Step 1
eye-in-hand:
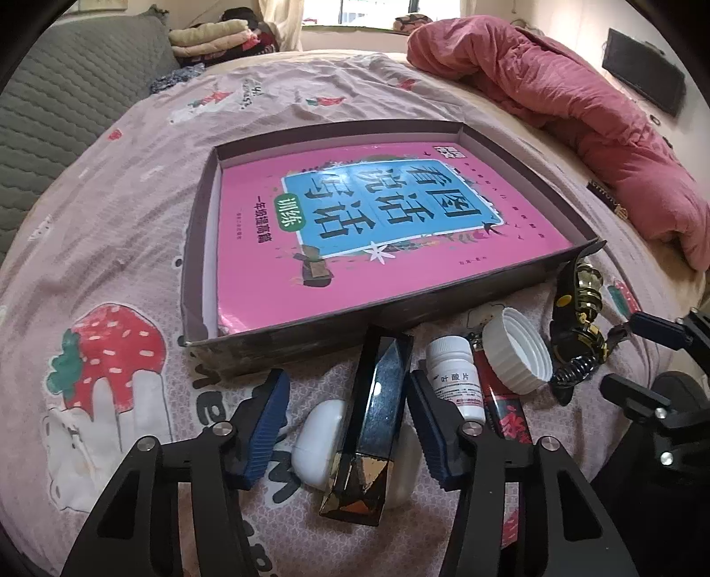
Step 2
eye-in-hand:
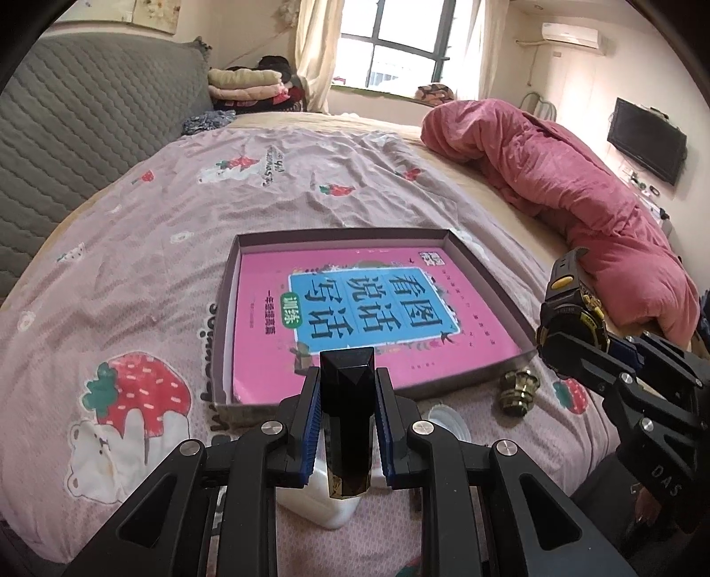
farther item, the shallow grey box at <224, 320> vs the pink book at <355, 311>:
The pink book.
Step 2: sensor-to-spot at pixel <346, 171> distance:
58.7 centimetres.
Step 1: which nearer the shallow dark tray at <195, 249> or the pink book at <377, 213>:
The shallow dark tray.
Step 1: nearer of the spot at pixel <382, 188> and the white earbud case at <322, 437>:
The white earbud case at <322, 437>.
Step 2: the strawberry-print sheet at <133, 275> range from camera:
26.4 centimetres.
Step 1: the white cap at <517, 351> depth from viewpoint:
12.1 centimetres.
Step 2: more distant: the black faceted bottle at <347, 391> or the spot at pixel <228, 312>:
The spot at pixel <228, 312>.
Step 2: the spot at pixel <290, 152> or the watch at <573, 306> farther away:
The spot at pixel <290, 152>.
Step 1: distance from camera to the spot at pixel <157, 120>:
36.0 centimetres.
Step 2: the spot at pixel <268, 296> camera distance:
28.3 centimetres.
